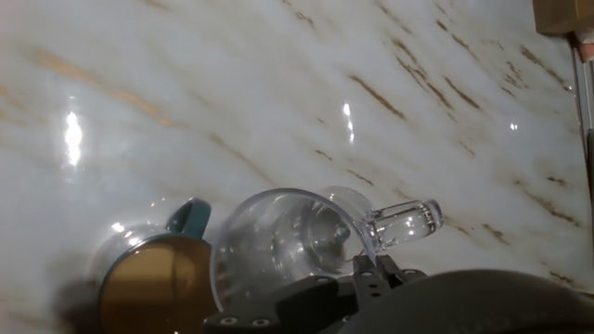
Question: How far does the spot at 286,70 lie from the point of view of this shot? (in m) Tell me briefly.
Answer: The range from the camera to the spot at 286,70 is 0.436 metres.

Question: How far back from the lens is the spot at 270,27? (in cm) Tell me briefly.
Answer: Relative to the camera, the spot at 270,27 sits at a depth of 43.1 centimetres.

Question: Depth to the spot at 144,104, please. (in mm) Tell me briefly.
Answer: From the lens, the spot at 144,104 is about 370 millimetres away.

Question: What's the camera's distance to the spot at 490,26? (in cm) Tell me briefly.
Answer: The depth of the spot at 490,26 is 58.2 centimetres.

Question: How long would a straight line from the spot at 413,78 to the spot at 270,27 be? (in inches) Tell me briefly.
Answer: The spot at 270,27 lies at a distance from the spot at 413,78 of about 7.5 inches.

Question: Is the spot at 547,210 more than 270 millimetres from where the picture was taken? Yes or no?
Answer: yes

